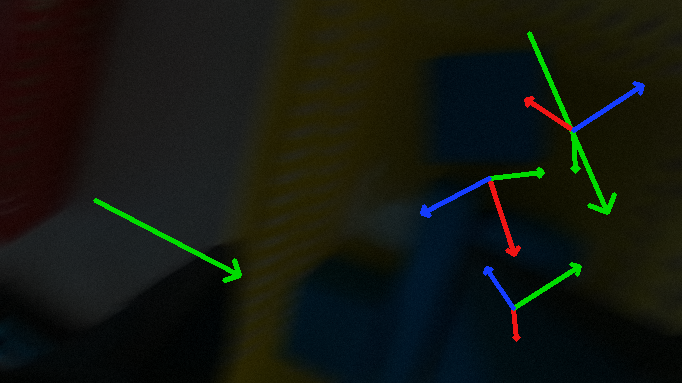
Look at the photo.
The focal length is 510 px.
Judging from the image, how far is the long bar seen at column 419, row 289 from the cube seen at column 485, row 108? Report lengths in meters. 0.058 m
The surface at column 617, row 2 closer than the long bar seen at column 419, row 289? Yes
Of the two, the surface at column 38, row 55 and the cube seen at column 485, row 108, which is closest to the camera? The cube seen at column 485, row 108
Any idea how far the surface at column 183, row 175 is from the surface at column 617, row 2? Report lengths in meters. 0.165 m
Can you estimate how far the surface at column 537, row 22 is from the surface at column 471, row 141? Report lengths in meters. 0.035 m
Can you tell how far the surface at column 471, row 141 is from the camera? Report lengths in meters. 0.142 m
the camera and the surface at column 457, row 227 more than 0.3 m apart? No
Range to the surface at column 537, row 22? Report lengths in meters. 0.136 m
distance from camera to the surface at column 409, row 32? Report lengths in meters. 0.170 m
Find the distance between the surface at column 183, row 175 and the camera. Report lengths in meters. 0.211 m
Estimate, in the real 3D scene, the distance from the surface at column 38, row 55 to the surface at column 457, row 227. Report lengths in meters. 0.158 m
